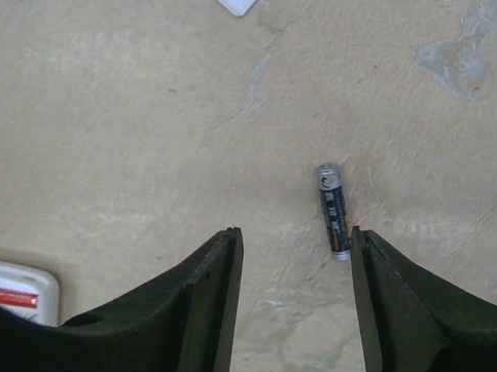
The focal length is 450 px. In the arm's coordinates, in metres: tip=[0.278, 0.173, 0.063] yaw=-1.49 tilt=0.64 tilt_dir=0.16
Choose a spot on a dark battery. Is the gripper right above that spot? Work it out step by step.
Dark battery: pixel (328, 169)
Where the gripper would land: (304, 194)
Offset right in the picture ≈ 0.010 m
Offset up in the picture ≈ 0.013 m
Picture right, in the arm's axes = (cos(yaw), sin(yaw)) = (cos(-1.49), sin(-1.49)) = (0.081, -0.997)
Picture up, in the arm's axes = (-sin(yaw), cos(yaw)) = (0.997, 0.081)
Move = offset right × picture right + offset up × picture up = 0.010 × (0.081, -0.997) + 0.013 × (0.997, 0.081) = (0.014, -0.009) m
New position = tip + move = (0.278, 0.173) + (0.014, -0.009) = (0.292, 0.164) m
Length of the move = √(0.014² + (-0.009)²) = 0.017 m
Lined up (within 0.02 m)? 0.017 < 0.02, so yes
